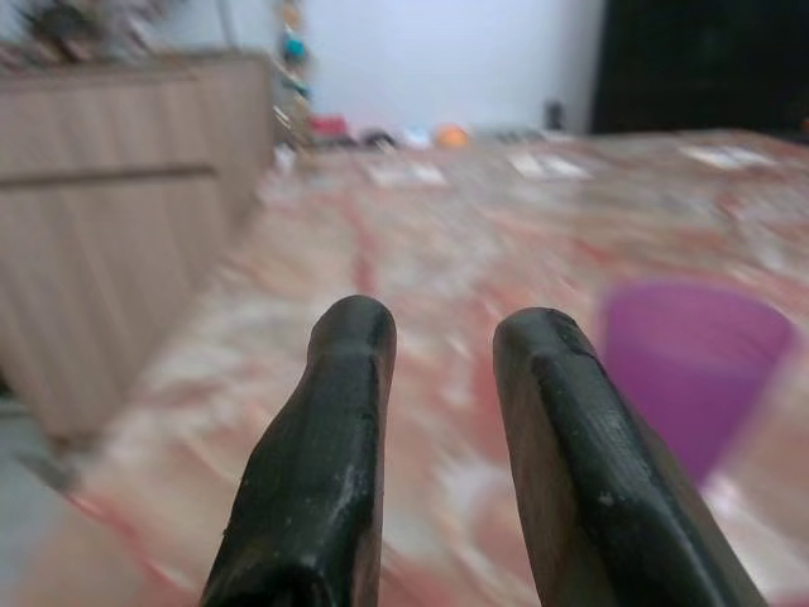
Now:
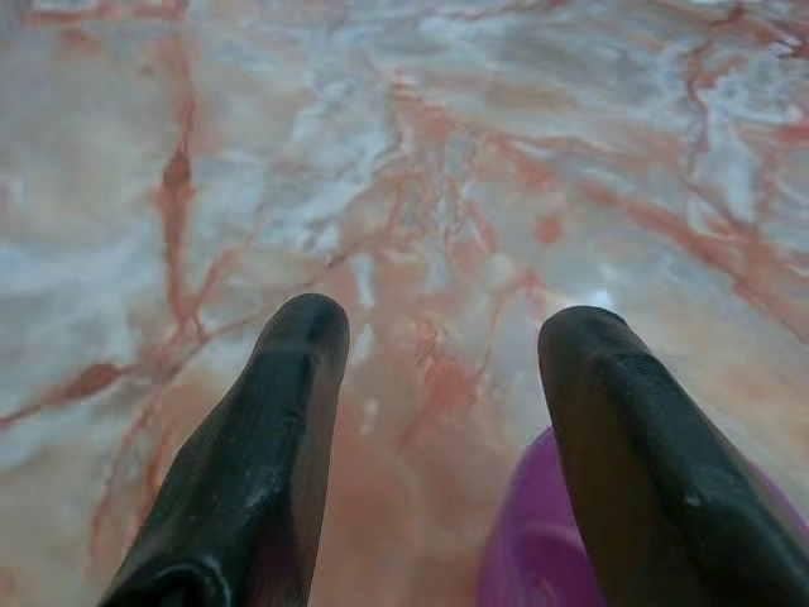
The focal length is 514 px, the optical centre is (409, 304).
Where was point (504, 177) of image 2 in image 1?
[587, 262]
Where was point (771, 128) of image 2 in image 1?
[791, 222]
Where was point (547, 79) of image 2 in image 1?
[609, 213]
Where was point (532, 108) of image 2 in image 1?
[600, 228]
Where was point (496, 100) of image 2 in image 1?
[573, 227]
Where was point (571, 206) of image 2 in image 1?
[639, 272]
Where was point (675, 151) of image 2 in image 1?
[715, 240]
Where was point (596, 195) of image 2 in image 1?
[656, 266]
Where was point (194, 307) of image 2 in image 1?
hidden
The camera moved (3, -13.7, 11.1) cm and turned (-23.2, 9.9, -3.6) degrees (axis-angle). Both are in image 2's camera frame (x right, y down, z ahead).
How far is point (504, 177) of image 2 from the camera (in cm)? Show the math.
In image 1: (587, 262)
Lens distortion: small
With the camera's turn undone = (587, 262) rotated by (23.2, -9.9, 3.6) degrees = (515, 50)
Parallax in y = 50 − 177 = -127 px
Pixels from centre = 50 − 304 = -254 px
Depth = (focal length × move down − pixels from centre × move ahead) / parallax = (514 × (-13.7) − (-254) × 11.1) / (-127) = (-7041.8 − (-2819.4)) / (-127) = -4222.4 / (-127) = 33.2 cm
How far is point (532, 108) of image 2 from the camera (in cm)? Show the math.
In image 1: (600, 228)
Lens distortion: small
With the camera's turn undone = (600, 228) rotated by (23.2, -9.9, 3.6) degrees = (535, 10)
Parallax in y = 10 − 108 = -98 px
Pixels from centre = 10 − 304 = -294 px
Depth = (focal length × move down − pixels from centre × move ahead) / parallax = (514 × (-13.7) − (-294) × 11.1) / (-98) = (-7041.8 − (-3263.4)) / (-98) = -3778.4 / (-98) = 38.6 cm
